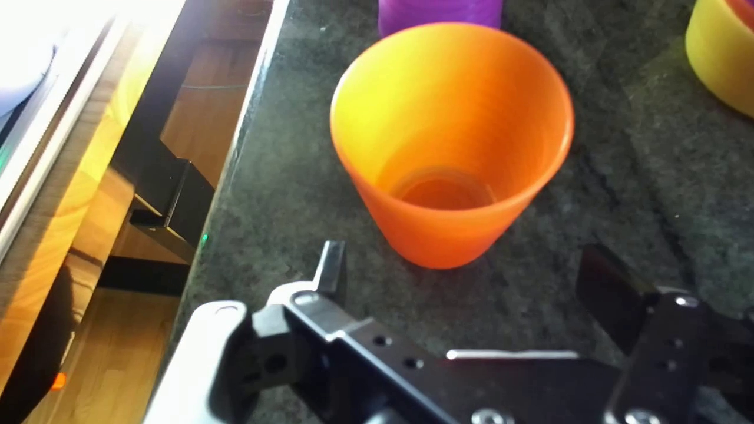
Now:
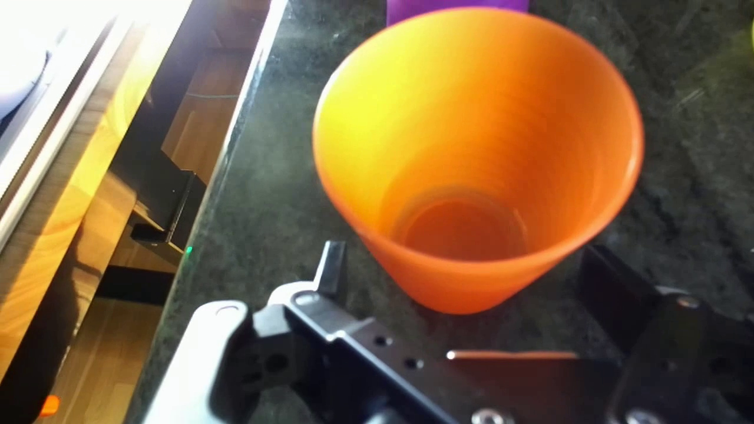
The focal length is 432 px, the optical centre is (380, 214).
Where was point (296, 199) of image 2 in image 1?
[303, 178]
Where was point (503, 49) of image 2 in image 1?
[476, 55]
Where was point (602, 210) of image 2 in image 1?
[542, 174]
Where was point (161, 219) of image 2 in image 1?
[159, 205]
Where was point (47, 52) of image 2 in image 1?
[54, 45]
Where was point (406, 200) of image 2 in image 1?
[398, 177]
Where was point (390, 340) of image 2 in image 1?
on the gripper
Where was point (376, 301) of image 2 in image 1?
[372, 261]
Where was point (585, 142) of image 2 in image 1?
[537, 127]
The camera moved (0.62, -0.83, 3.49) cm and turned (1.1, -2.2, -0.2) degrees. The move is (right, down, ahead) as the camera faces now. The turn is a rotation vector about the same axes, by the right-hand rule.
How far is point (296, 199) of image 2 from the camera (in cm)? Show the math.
Match in image 1: (303, 178)
Lens distortion: small
Without the rotation = (303, 178) rotated by (-1.1, 2.2, 0.2) degrees = (320, 186)
Disparity in x = 320 - 296 = 24 px
Pixels from centre = 320 - 380 = -60 px
Depth = (focal length * move right - pixels from centre * move ahead) / disparity = (432 * 0.62 - (-60) * 3.49) / 24 = (267.84 - (-209.4)) / 24 = 477.24 / 24 = 19.9 cm
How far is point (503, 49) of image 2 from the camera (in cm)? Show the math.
Match in image 1: (476, 55)
Lens distortion: small
Without the rotation = (476, 55) rotated by (-1.1, 2.2, 0.2) degrees = (493, 63)
Disparity in y = 63 - 49 = 14 px
Pixels from centre = 63 - 214 = -151 px
Depth = (focal length * move down - pixels from centre * move ahead) / disparity = (432 * (-0.83) - (-151) * 3.49) / 14 = (-358.56 - (-526.99)) / 14 = 168.43 / 14 = 12.0 cm
